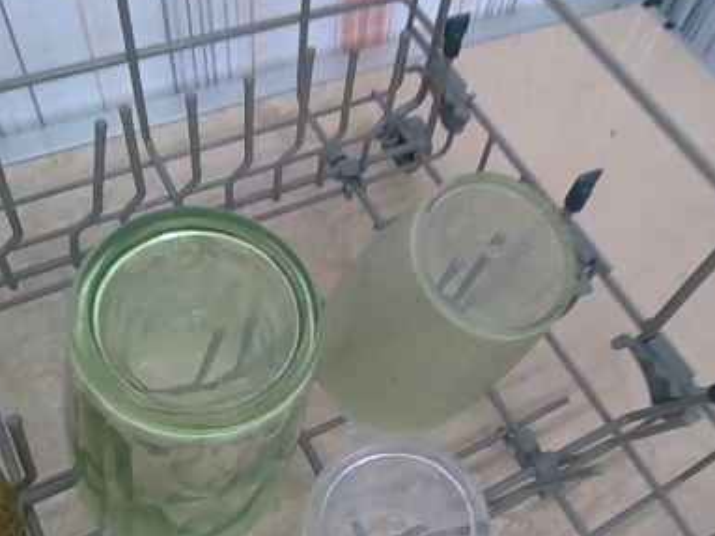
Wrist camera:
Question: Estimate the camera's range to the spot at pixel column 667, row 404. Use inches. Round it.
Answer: 12 inches.

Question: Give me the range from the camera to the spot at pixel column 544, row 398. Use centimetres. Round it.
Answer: 38 centimetres.

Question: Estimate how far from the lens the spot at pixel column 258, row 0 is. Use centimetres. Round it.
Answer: 48 centimetres.

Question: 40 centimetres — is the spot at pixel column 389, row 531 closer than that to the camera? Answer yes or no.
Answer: Yes.

